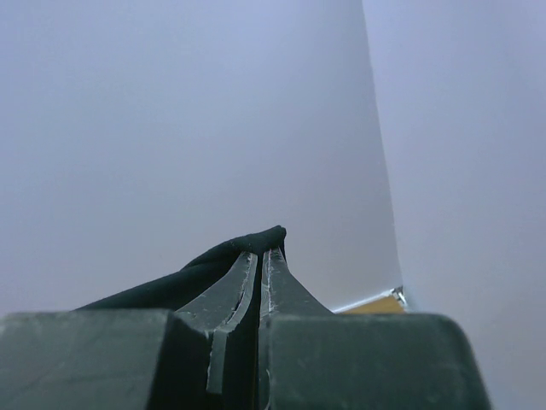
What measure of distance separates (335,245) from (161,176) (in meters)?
0.424

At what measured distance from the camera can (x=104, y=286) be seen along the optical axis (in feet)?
2.457

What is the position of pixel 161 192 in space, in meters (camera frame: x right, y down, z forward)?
(-0.226, -0.030, 0.673)

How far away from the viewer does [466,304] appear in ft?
1.964

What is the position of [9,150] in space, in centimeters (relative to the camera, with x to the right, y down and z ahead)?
(-45.9, -9.8, 57.8)

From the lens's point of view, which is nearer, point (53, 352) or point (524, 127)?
point (53, 352)

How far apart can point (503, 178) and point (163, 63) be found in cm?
53.4

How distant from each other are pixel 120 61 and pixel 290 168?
1.179ft

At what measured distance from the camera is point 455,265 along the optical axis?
59.4 centimetres

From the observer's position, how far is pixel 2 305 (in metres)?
0.725

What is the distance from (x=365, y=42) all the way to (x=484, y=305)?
50.0 centimetres

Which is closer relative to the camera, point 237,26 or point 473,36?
point 473,36

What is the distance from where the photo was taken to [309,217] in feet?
2.491

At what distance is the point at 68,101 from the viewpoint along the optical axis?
0.558 metres

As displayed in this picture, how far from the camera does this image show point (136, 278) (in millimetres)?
754

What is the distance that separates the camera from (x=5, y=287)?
0.707m

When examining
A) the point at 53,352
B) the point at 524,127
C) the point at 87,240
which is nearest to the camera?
the point at 53,352
